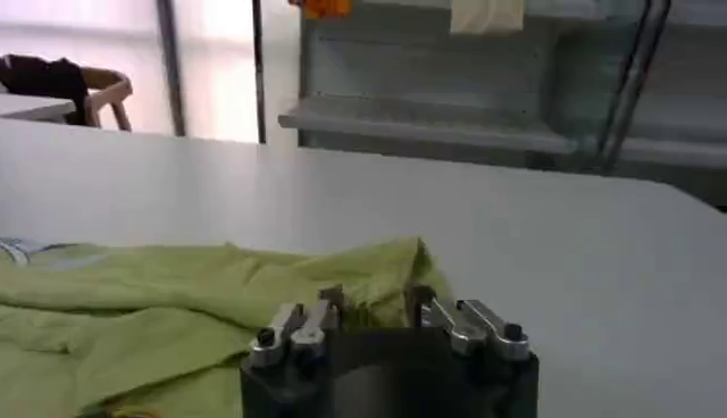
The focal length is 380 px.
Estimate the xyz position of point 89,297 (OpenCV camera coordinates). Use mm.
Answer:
(-181, 52, 241)

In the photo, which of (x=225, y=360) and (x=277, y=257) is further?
(x=277, y=257)

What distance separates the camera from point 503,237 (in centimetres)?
38.9

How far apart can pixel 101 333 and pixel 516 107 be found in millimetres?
1488

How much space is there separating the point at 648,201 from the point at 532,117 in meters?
0.949

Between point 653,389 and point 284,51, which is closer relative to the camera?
point 653,389

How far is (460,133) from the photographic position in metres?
1.111

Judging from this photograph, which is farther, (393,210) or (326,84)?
(326,84)

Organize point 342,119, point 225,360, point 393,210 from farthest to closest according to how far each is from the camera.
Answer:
1. point 342,119
2. point 393,210
3. point 225,360

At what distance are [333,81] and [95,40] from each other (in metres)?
1.238

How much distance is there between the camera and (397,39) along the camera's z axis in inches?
53.86

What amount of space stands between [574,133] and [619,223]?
0.880 metres

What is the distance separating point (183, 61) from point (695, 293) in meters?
1.977

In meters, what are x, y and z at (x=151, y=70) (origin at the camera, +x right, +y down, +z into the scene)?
(-1.038, -0.697, 1.789)

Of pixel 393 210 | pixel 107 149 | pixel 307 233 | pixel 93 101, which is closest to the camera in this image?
pixel 307 233

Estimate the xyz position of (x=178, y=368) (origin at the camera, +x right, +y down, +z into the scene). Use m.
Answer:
(-0.103, 0.083, 0.204)

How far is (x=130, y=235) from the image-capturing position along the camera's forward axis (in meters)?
0.343

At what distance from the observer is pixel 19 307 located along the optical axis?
0.246 metres

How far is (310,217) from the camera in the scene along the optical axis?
403 mm

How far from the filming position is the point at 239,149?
0.605m

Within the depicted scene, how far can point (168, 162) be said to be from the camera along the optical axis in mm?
528

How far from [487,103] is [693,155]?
0.652 metres

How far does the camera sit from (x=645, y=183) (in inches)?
23.52
